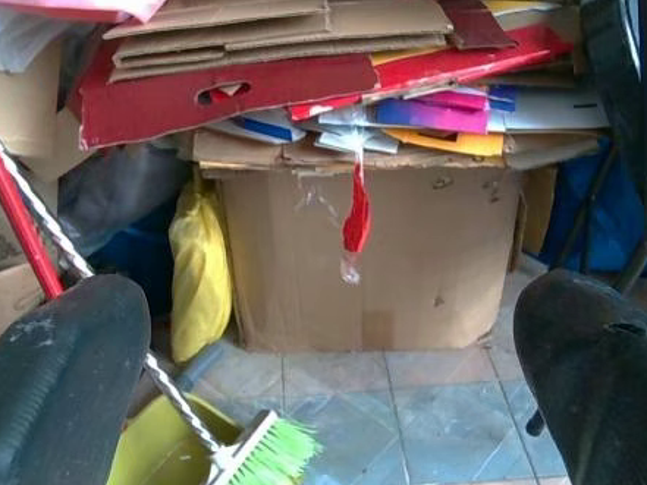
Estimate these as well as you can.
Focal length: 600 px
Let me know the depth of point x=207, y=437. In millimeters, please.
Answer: about 798 millimeters
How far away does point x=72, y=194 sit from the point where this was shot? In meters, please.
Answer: about 0.906 meters
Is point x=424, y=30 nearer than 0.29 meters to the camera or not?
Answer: no
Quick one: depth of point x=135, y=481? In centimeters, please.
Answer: about 84.1 centimeters
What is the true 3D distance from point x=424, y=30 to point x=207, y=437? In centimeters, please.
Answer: about 57.7 centimeters
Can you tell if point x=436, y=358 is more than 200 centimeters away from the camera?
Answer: no
